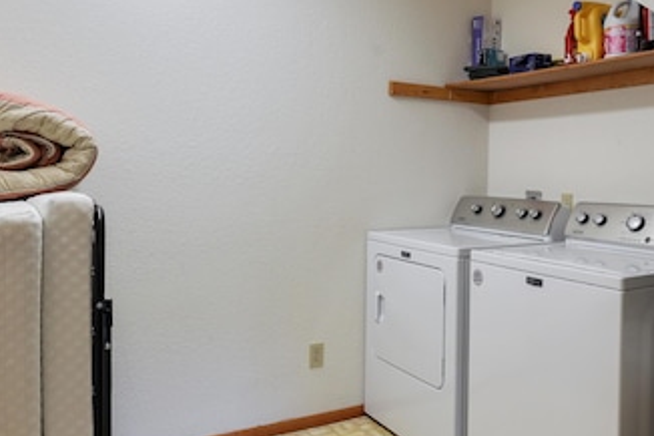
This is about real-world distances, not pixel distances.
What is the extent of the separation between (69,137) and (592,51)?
1862 mm

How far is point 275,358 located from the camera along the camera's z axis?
2.68 metres

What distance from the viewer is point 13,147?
176cm

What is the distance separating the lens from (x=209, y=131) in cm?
250

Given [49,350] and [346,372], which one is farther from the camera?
[346,372]

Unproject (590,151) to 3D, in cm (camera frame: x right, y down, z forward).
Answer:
(115, -29, 250)

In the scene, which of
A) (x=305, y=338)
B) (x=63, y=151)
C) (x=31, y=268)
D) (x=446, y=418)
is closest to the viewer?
(x=31, y=268)

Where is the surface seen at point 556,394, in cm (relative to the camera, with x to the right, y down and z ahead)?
(69, 53, 175)

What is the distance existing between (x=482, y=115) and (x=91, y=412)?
2.29 m

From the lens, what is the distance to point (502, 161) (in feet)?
9.90

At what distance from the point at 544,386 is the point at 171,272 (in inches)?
57.6

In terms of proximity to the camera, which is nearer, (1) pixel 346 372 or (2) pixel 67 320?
(2) pixel 67 320

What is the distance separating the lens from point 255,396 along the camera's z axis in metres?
2.66

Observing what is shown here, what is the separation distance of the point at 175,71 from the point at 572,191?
5.71 feet

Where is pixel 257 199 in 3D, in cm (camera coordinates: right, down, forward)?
(-27, -8, 261)

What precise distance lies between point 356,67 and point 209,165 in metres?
0.80

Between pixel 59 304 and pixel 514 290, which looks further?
pixel 514 290

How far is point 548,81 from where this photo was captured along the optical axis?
2.64 meters

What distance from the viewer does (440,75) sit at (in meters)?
2.96

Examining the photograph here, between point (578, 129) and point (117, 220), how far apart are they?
6.34 feet

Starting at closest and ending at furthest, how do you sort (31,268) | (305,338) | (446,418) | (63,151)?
1. (31,268)
2. (63,151)
3. (446,418)
4. (305,338)

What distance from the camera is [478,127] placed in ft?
10.1

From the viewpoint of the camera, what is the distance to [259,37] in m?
2.56
